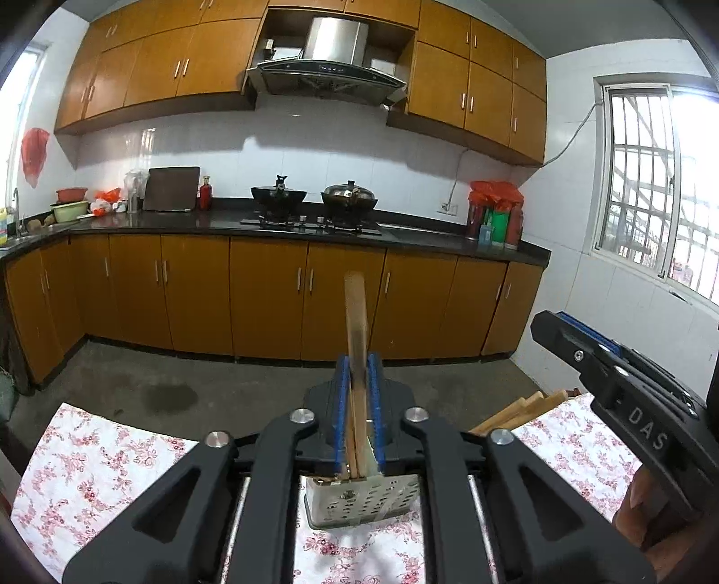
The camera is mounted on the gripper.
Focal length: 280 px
Question: Who's farther from the camera here, pixel (385, 89) or pixel (533, 385)? Tell me briefly.
Answer: The farther one is pixel (533, 385).

Question: Depth to pixel (185, 134), please. Tell me briefly.
Answer: It's 139 cm away.

Question: So which is further, pixel (163, 360) or pixel (544, 211)? Tell me briefly.
Answer: That would be pixel (544, 211).

Question: Depth estimate for pixel (160, 352), please. Tell me briefly.
Answer: That's 135 cm.

Question: Pixel (346, 63) is how far from the camera? Tell me briefly.
Answer: 118 cm from the camera.

Question: Taking depth into account, what's the distance between pixel (544, 211) and pixel (160, 352)? Tell me briefly.
Answer: They're about 274 cm apart.

